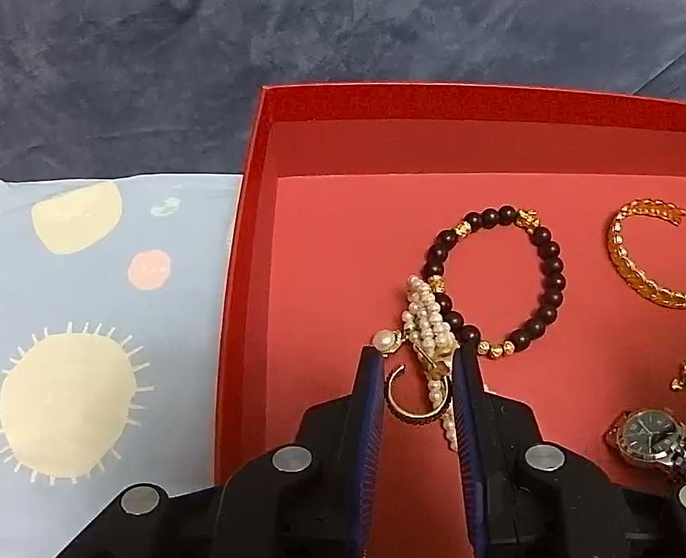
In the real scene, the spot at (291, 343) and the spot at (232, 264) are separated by 1.9 inches, point to point.
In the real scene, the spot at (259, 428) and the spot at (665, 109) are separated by 8.6 inches, point to point.
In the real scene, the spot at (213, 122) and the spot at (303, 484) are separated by 24.9 inches, point to point.
